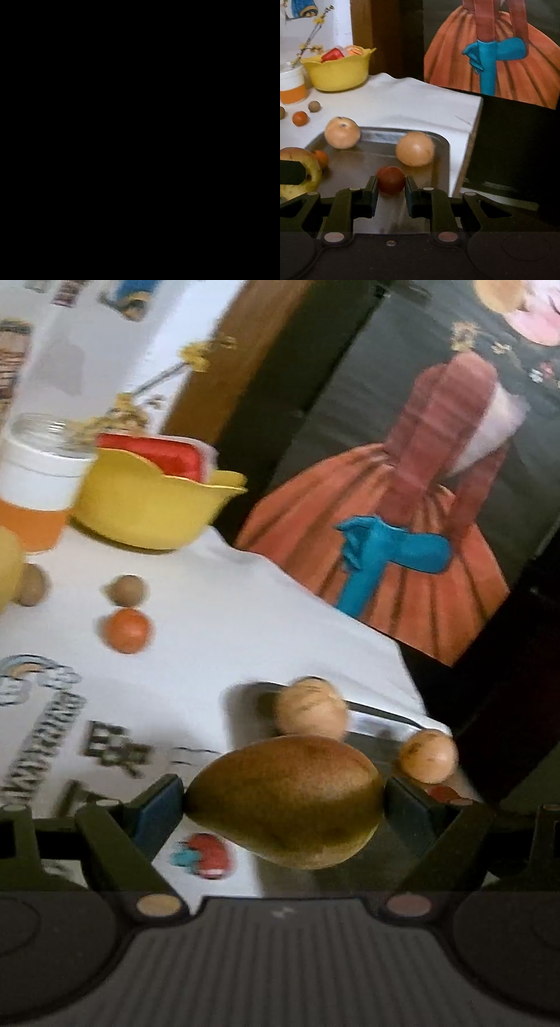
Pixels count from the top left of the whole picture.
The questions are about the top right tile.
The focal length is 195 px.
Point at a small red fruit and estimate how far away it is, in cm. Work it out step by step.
Pixel: (391, 180)
Endpoints: (390, 166), (390, 195)
Size in pixels = 195 - 166 = 29 px
Real size: about 2.2 cm
Distance = focal length * real size / size in pixels = 195 * 2.2 / 29 = 14.8 cm
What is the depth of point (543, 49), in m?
0.506
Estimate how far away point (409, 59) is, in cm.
78.0
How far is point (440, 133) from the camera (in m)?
0.306
